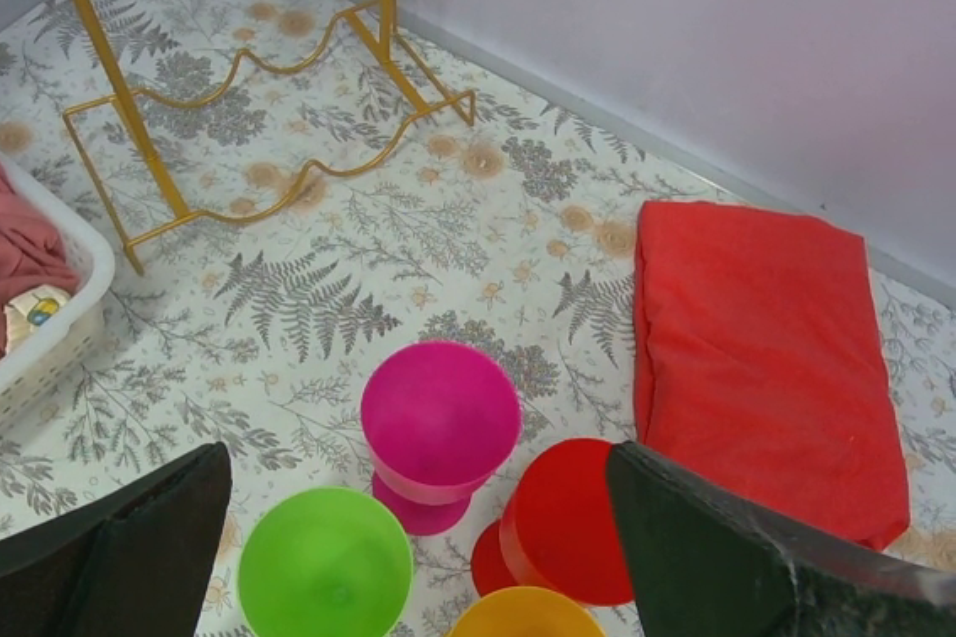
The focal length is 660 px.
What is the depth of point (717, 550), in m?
0.10
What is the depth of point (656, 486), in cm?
11.9
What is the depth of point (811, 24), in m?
0.51
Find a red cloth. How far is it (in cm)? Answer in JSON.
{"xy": [762, 364], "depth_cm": 51.9}
